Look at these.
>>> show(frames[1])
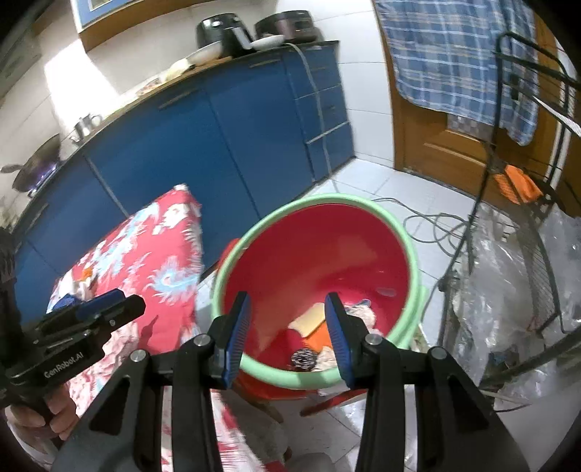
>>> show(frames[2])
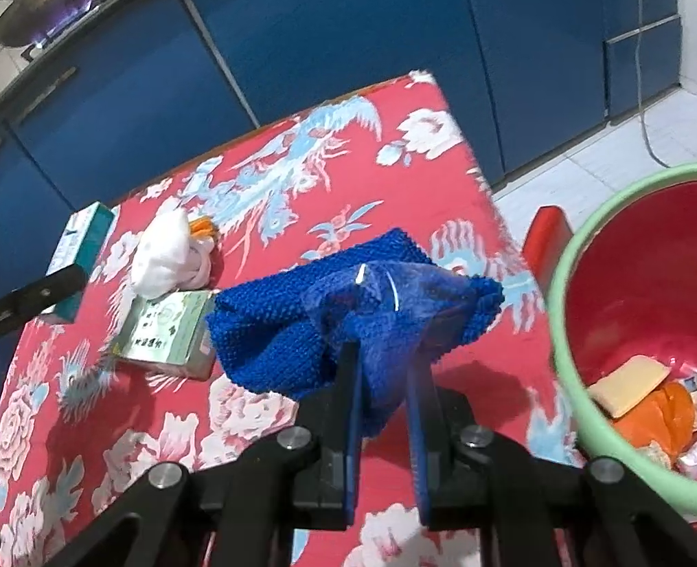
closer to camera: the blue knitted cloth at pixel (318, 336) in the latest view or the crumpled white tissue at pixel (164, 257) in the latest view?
The blue knitted cloth, it seems.

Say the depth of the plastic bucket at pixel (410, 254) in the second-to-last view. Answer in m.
Its depth is about 0.21 m.

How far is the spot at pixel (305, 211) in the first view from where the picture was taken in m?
That's 0.32 m.

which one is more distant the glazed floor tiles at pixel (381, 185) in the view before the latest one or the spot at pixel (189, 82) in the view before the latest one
The glazed floor tiles at pixel (381, 185) in the view before the latest one lies farther out.

